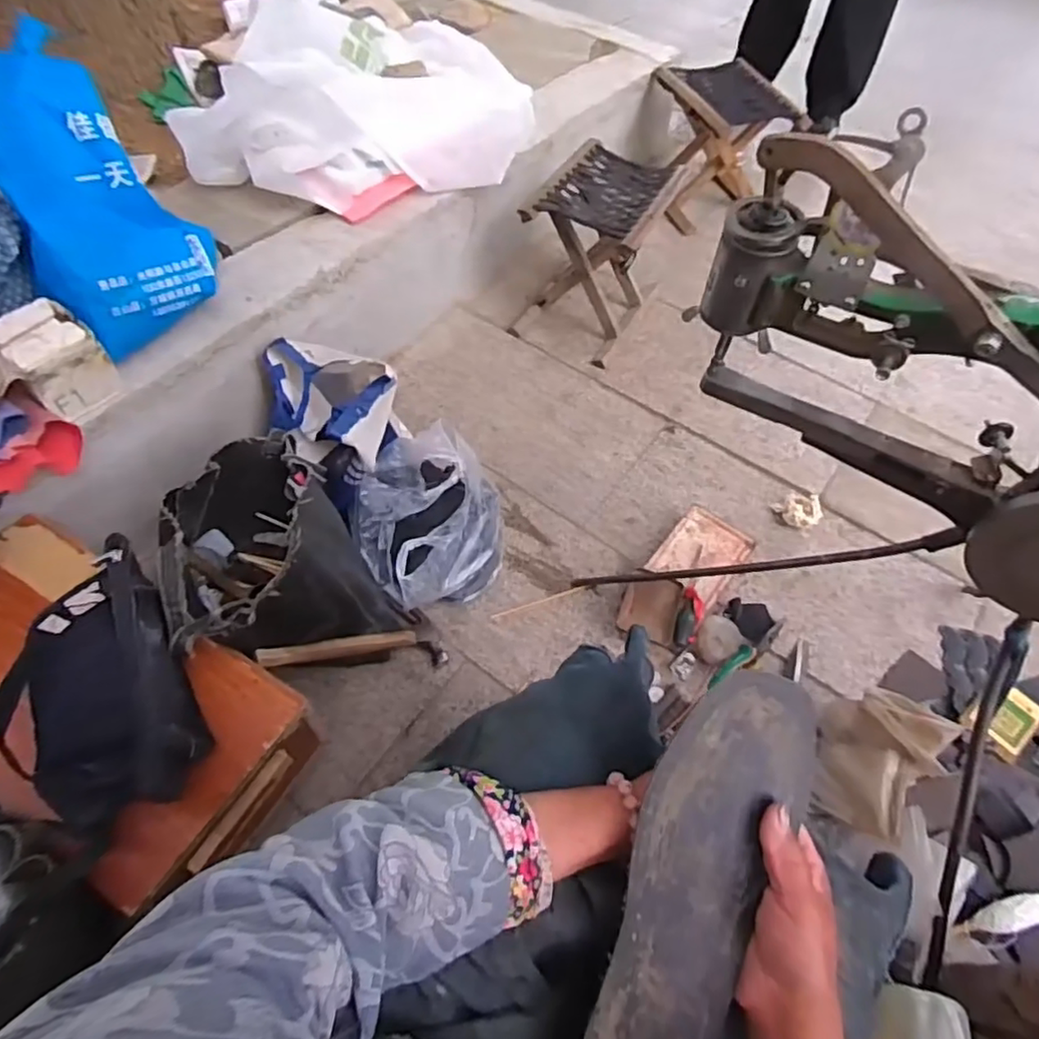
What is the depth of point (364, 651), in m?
0.92
